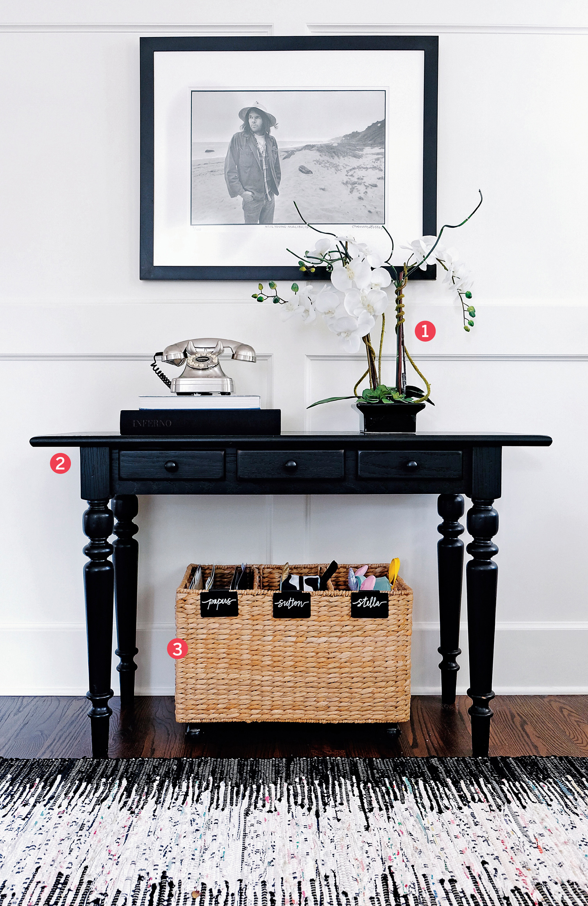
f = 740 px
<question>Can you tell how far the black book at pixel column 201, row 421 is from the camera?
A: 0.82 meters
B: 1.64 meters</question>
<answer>B</answer>
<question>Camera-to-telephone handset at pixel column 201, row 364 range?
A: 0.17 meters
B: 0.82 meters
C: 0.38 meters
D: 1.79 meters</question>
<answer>D</answer>
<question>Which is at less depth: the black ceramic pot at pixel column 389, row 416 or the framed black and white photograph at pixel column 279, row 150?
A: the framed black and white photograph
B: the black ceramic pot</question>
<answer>B</answer>
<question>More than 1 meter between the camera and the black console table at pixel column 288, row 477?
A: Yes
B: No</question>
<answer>A</answer>
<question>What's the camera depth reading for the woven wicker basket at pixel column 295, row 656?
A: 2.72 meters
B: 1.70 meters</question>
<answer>B</answer>
